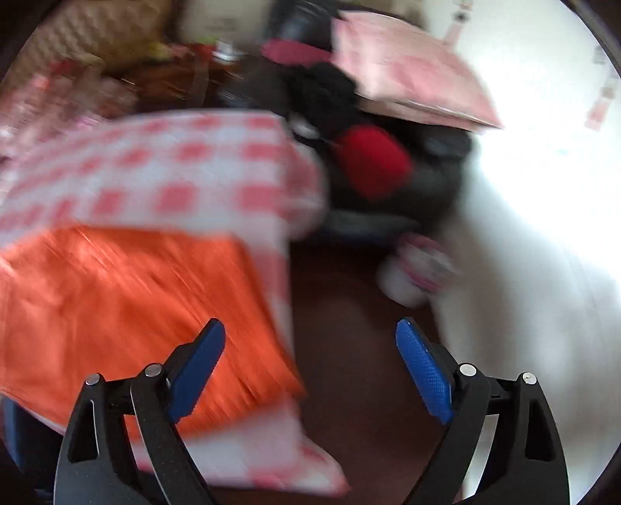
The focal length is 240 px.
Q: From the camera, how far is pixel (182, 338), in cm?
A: 15.6
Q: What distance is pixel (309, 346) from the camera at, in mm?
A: 775
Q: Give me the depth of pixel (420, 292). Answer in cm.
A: 83.6
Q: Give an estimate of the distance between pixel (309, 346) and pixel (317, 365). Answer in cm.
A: 7.3
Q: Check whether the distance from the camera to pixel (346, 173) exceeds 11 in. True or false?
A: true
